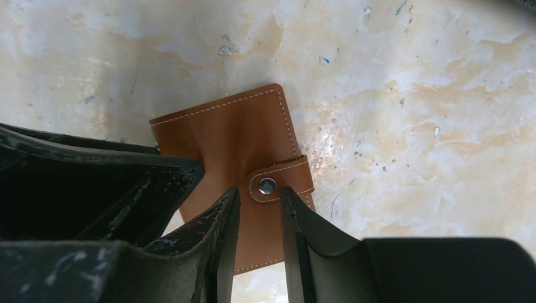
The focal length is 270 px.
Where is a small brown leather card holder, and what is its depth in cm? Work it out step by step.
Position in the image: (231, 132)
Edge pixels: (214, 101), (271, 264)
Span in pixels = √((271 - 214)² + (264 - 101)²) = 173 px
True span ≈ 10.9 cm
Distance = focal length · true span / span in pixels = 270 · 10.9 / 173 = 17.0 cm
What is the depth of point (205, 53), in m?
0.158
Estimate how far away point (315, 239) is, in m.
0.077
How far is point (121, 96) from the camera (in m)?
0.162
